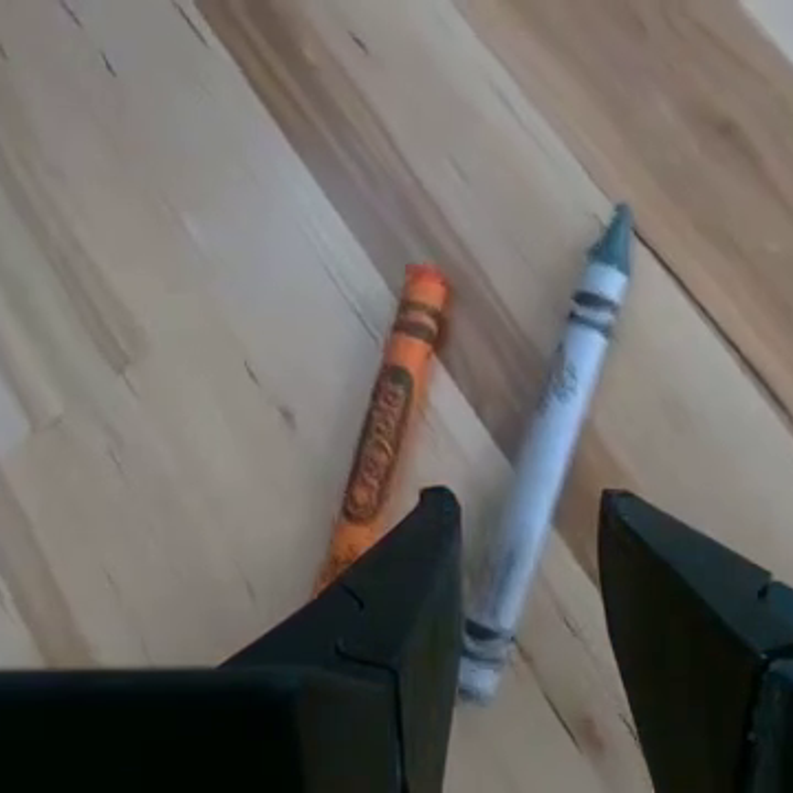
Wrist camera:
<question>Robot self-check: advance 5.4 cm in gripper direction; still short of the orange crayon? Answer yes or no.</question>
<answer>no</answer>
<question>Which way is the orange crayon, left or right of the gripper jaws?</question>
<answer>left</answer>
<question>How much do I need to move up or down, in my own frame, to center the gripper on the orange crayon?</question>
<answer>1.3 cm up</answer>
